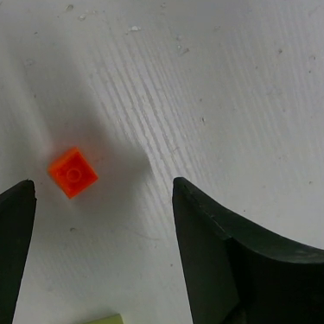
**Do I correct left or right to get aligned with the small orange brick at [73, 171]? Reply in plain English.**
Should be left.

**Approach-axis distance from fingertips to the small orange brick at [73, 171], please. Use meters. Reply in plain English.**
Close to 0.006 m.

